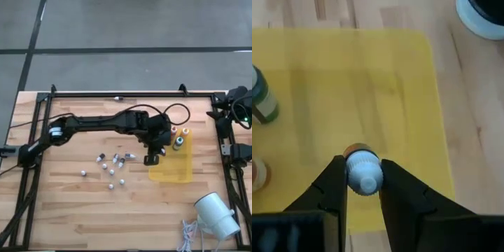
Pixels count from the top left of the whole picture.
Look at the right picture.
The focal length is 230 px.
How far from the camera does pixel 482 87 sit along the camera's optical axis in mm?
320

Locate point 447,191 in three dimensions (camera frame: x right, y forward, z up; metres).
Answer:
(0.079, 0.273, -0.075)

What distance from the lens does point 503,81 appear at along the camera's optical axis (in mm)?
330

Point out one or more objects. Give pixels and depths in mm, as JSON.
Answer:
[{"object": "tiny vial", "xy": [362, 170], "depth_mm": 89}]

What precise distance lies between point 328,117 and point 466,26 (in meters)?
0.237

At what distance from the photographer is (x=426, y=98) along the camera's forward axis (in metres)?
0.297

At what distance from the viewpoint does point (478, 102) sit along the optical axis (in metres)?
0.313

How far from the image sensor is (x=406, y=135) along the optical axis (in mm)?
279

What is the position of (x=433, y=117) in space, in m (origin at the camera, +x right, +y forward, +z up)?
(0.067, 0.293, 0.010)

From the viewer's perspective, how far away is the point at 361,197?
248 mm

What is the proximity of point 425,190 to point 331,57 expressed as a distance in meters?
0.243

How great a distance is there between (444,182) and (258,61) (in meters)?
0.264

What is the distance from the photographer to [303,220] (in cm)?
3.4

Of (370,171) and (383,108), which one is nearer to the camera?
(370,171)

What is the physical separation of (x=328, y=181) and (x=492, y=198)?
26.4 cm

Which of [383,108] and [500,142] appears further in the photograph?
[500,142]

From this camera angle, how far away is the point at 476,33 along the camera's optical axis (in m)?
0.340

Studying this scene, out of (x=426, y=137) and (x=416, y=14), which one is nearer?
(x=426, y=137)
